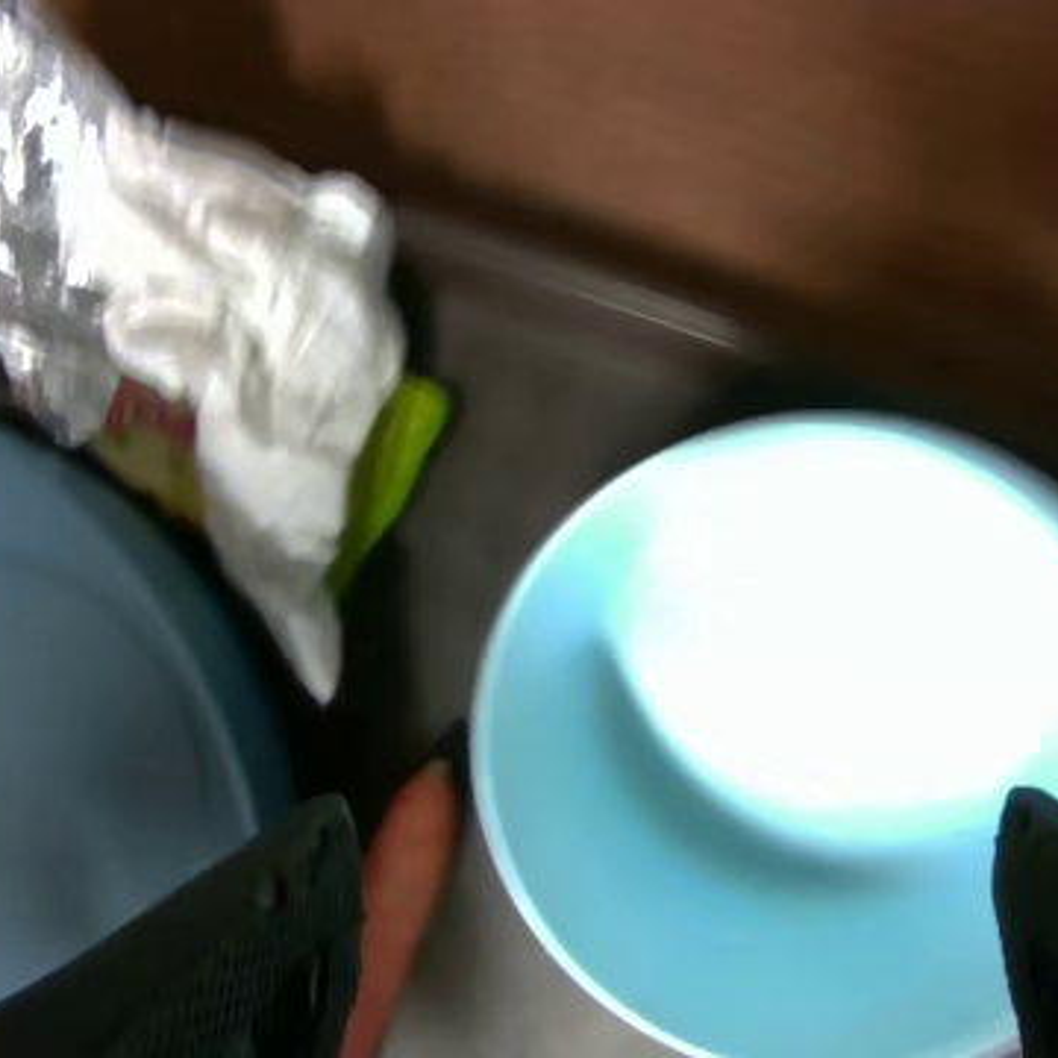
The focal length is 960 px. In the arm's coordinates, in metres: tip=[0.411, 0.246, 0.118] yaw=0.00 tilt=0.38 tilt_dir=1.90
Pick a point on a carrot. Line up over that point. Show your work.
Carrot: at (412, 847)
Going straight down, the gripper lands at: (725, 645)
Gap right in the picture ≈ -0.067 m
Gap up in the picture ≈ -0.045 m
Picture right, in the arm's axes = (cos(yaw), sin(yaw)) = (cos(0.00), sin(0.00)) = (1.000, 0.000)
Picture up, in the arm's axes = (-sin(yaw), cos(yaw)) = (0.000, 1.000)
Move = gap right * picture right + gap up * picture up = -0.067 * (1.000, 0.000) + (-0.045) * (0.000, 1.000) = (-0.067, -0.045) m
Goal = tip + move = (0.411, 0.246) + (-0.067, -0.045) = (0.344, 0.201) m
Length of the move = sqrt((-0.067)^2 + (-0.045)^2) = 0.081 m
Lined up already (within 0.02 m)? 0.081 >= 0.02, so no
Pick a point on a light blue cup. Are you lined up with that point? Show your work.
Light blue cup: at (771, 936)
Going straight down, the gripper lands at: (725, 645)
Gap right in the picture ≈ 0.012 m
Gap up in the picture ≈ -0.059 m
Picture right, in the arm's axes = (cos(yaw), sin(yaw)) = (cos(0.00), sin(0.00)) = (1.000, 0.000)
Picture up, in the arm's axes = (-sin(yaw), cos(yaw)) = (0.000, 1.000)
Move = gap right * picture right + gap up * picture up = 0.012 * (1.000, 0.000) + (-0.059) * (0.000, 1.000) = (0.012, -0.059) m
Goal = tip + move = (0.411, 0.246) + (0.012, -0.059) = (0.423, 0.187) m
Length of the move = sqrt(0.012^2 + (-0.059)^2) = 0.060 m
Lined up (within 0.02 m)? 0.060 >= 0.02, so no
